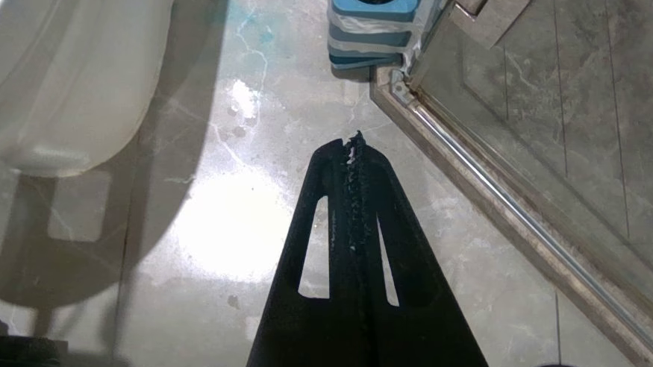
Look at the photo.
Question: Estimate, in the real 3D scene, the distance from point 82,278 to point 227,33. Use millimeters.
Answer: 412

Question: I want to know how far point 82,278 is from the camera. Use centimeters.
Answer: 64.5

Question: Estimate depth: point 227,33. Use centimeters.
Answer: 73.2

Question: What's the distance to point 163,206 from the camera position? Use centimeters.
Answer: 67.1

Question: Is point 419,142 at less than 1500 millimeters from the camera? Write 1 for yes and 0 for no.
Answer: 1

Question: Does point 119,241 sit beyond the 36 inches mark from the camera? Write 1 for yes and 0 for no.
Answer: 0

